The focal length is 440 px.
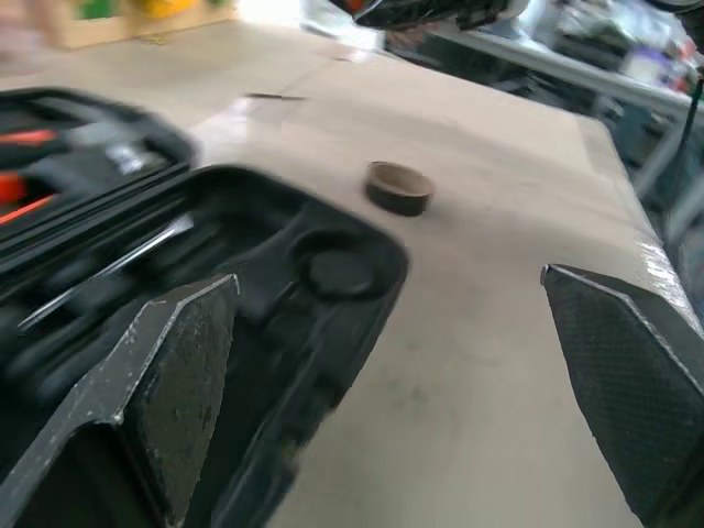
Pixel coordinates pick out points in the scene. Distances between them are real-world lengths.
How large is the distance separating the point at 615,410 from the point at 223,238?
0.193 meters

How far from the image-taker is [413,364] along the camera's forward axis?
8.13 inches

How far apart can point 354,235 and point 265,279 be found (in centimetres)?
5.5

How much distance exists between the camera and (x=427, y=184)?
33.3cm

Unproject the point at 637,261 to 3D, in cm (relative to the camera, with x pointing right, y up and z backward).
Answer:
(22.4, 0.3, -33.8)

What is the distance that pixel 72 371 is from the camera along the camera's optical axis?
0.152 metres

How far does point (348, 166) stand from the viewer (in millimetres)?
337

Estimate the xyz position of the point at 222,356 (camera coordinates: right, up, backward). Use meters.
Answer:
(-0.028, -0.020, -0.092)

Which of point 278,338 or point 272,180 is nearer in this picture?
point 278,338

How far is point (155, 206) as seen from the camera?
0.702ft

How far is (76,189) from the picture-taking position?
0.647 ft

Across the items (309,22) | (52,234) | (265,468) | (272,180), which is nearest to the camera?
(265,468)

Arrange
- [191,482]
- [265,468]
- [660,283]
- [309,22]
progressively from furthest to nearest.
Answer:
[309,22] > [660,283] > [265,468] > [191,482]

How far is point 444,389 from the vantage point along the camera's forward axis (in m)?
0.200

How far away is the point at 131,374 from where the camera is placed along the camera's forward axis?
61 mm

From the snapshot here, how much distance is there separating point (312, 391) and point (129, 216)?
0.396ft

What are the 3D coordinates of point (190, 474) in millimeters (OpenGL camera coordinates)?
(-27, -35, -72)

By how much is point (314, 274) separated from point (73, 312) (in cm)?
10.3

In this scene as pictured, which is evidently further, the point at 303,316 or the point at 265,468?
the point at 303,316

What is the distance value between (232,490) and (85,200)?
140 mm

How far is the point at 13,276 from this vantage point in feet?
0.541

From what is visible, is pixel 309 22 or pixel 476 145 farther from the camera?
pixel 309 22

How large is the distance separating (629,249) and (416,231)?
0.192 meters
